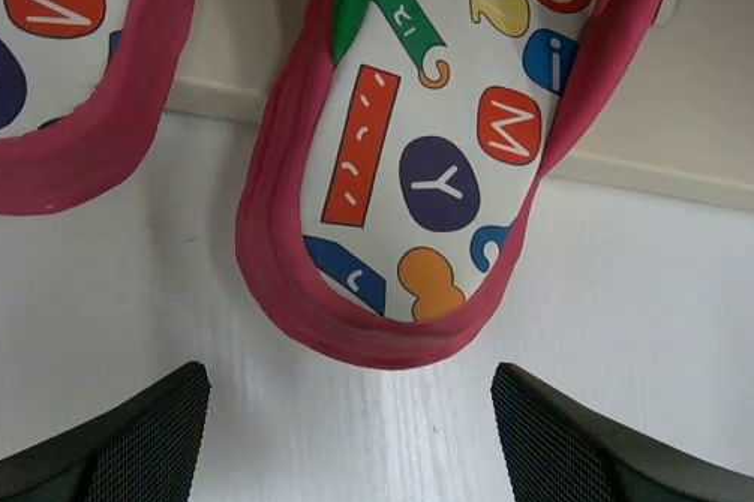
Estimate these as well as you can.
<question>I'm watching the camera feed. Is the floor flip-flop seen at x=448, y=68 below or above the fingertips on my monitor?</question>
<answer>above</answer>
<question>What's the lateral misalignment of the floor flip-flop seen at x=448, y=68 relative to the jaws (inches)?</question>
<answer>right 1.1</answer>
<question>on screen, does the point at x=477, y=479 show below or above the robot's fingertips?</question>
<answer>below</answer>
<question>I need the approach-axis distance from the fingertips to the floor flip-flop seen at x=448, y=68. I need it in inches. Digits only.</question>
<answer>2.9</answer>
